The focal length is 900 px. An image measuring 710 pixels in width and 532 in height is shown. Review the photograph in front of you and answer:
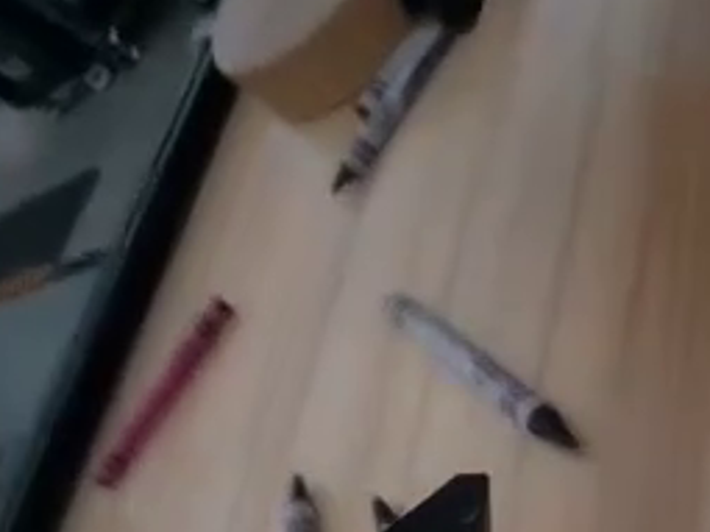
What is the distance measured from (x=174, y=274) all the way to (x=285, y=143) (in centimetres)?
7.4

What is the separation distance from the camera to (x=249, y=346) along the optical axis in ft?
1.09

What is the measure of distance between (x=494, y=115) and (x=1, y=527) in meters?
0.24

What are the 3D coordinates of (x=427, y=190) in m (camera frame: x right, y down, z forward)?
(0.025, -0.024, 0.302)

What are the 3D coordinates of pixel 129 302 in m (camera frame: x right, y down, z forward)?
(-0.093, 0.016, 0.407)

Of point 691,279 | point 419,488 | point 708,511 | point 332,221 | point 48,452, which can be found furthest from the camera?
point 48,452

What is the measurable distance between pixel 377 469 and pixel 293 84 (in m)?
0.19

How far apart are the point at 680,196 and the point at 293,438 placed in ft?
0.45

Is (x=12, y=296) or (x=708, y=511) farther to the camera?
(x=12, y=296)

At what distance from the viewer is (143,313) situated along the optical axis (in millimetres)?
408

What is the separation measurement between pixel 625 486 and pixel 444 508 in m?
0.10

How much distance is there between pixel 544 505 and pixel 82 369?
0.24 metres

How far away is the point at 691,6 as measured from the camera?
0.25 metres

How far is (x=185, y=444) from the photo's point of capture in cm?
32.8

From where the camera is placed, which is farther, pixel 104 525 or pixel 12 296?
pixel 12 296

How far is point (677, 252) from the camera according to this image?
0.21 meters

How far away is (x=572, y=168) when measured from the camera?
0.828ft

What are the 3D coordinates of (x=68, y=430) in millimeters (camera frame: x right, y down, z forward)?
(-111, 66, 378)

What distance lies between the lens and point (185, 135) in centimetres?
45.0

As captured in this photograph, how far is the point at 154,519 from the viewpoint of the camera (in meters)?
0.31

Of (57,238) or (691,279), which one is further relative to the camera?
(57,238)

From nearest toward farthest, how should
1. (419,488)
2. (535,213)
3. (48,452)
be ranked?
(419,488)
(535,213)
(48,452)

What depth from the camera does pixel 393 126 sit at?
1.118 feet
